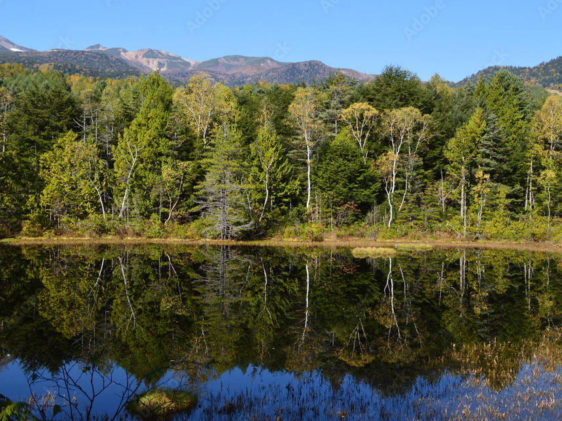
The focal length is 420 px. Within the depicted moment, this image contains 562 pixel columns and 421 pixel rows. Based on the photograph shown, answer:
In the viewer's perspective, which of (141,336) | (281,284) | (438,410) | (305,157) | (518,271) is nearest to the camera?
(438,410)

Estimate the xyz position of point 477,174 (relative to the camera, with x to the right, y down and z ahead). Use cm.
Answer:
(2278, -422, 4856)

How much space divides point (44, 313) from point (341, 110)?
50147 mm

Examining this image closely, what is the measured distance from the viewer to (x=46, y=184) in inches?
1868

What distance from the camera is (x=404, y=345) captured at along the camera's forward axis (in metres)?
14.0

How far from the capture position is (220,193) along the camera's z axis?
4335 centimetres

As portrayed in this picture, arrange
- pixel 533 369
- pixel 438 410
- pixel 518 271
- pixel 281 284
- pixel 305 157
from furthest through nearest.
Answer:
pixel 305 157 → pixel 518 271 → pixel 281 284 → pixel 533 369 → pixel 438 410

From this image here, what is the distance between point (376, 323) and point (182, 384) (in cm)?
856

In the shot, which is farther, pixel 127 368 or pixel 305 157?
pixel 305 157

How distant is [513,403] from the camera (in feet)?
31.0

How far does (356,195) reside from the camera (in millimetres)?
50234

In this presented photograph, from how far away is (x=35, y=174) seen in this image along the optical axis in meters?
48.3

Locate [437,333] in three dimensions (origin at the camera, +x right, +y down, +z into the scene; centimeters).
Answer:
(576, 452, 1545)

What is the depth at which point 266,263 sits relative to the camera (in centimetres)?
3169

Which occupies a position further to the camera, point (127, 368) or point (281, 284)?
point (281, 284)

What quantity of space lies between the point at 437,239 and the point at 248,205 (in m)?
21.2

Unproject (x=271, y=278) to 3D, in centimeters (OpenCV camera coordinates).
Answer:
(-56, 416, 2599)

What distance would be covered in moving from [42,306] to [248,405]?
1280cm

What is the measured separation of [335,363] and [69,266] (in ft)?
73.4

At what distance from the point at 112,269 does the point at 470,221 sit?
38501 mm

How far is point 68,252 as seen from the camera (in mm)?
36066

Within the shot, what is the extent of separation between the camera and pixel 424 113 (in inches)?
2308
